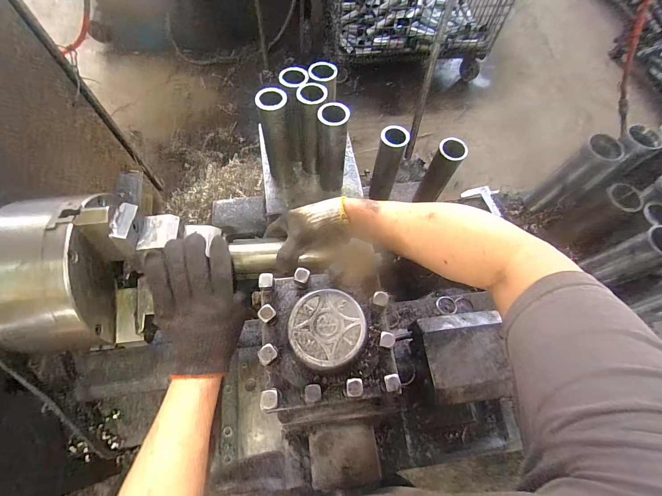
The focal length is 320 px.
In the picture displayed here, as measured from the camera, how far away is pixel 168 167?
167.9cm

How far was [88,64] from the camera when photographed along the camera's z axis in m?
1.970

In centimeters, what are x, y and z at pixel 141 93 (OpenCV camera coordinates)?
(-113.3, -92.5, 190.2)

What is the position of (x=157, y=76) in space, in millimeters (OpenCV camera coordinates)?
(-1069, -1056, 1961)

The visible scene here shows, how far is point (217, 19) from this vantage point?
1.935 meters

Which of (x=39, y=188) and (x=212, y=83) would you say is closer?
(x=39, y=188)

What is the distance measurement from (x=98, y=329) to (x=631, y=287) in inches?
32.94

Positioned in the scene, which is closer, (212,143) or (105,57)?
(212,143)

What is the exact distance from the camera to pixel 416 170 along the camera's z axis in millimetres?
694

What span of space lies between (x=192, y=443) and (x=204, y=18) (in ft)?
7.657

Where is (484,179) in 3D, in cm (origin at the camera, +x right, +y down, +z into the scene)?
(85.3, -37.9, 177.4)

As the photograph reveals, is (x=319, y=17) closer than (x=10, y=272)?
No

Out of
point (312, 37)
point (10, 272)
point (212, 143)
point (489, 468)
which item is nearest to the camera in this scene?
point (10, 272)

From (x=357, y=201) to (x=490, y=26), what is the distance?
6.238ft

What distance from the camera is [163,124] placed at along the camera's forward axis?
5.960 ft

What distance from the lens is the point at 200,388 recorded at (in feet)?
1.256

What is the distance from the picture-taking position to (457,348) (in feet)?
1.472

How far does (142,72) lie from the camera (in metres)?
1.967

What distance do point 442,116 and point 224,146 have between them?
1.307 meters

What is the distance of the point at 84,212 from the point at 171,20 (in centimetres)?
217.6

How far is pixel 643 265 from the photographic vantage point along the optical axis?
0.489m

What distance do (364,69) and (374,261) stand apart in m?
1.842

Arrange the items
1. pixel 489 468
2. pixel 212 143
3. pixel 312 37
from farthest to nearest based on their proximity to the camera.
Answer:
pixel 312 37, pixel 212 143, pixel 489 468
